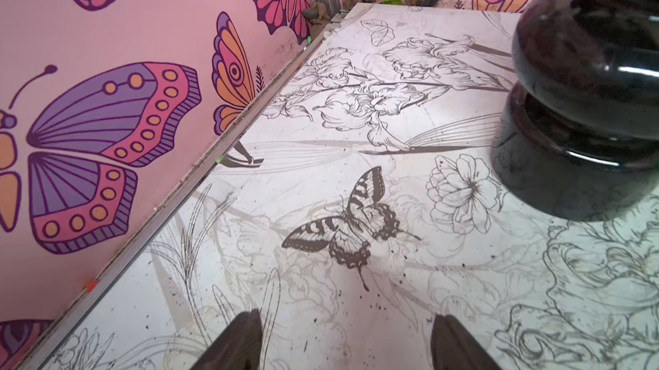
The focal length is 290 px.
From the tips of the fingers, how far forward along the approach axis is the black vase, in cm?
Answer:
5.3 cm
Vertical misalignment, gripper frame, to the black vase: how much and which way, in cm?
Answer:
7.7 cm up
what's the side-to-side gap from the fingers to the black vase
Give it in cm.
Answer:
11.0 cm right
